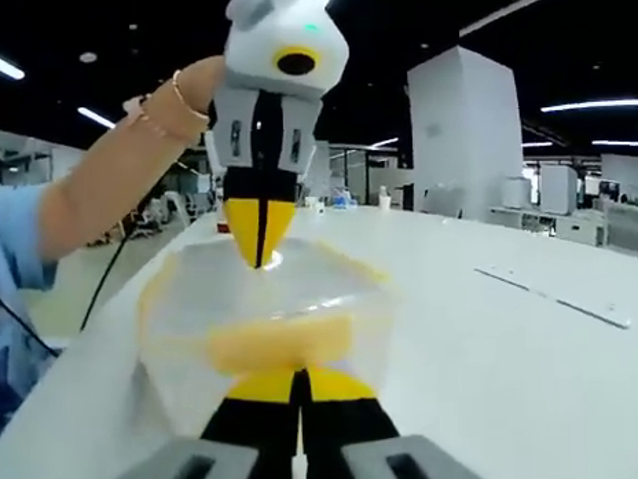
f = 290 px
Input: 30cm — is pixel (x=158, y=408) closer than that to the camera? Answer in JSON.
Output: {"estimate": true}
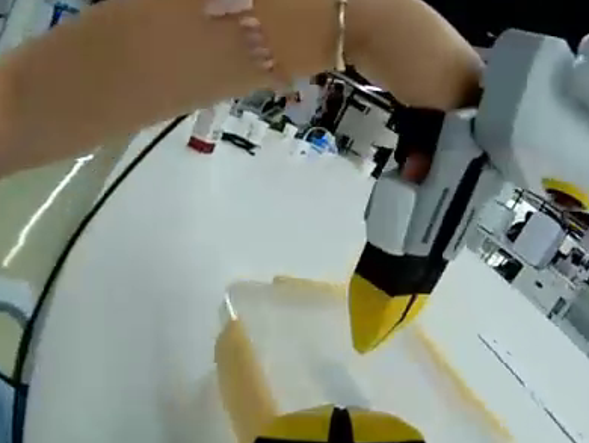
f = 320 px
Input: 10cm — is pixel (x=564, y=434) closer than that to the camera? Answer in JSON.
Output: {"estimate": false}
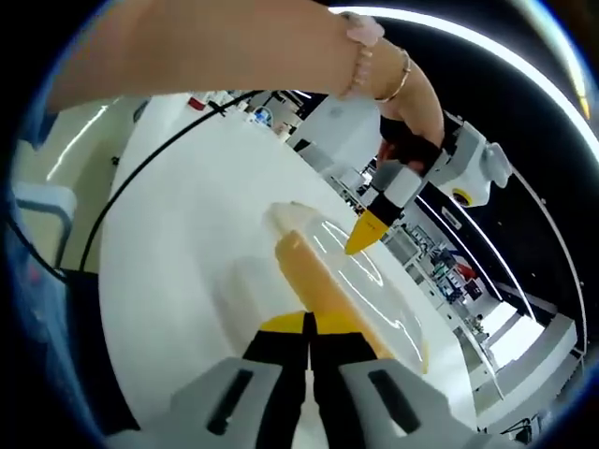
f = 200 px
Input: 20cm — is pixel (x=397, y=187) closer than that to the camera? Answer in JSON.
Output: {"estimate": true}
